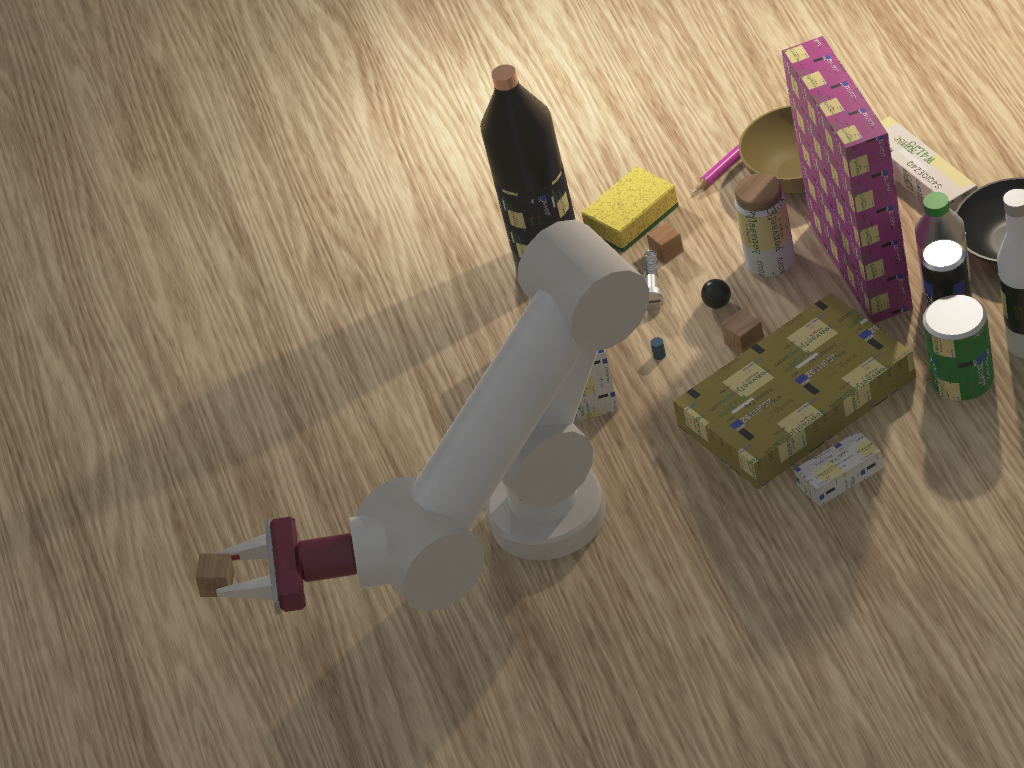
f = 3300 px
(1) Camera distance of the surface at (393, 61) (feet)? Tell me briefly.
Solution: The depth of the surface at (393, 61) is 14.8ft.
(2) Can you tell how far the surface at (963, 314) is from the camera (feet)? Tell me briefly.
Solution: The surface at (963, 314) sits 12.5ft from the camera.
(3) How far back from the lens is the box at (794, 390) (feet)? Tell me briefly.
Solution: The distance from the camera to the box at (794, 390) is 12.7ft.
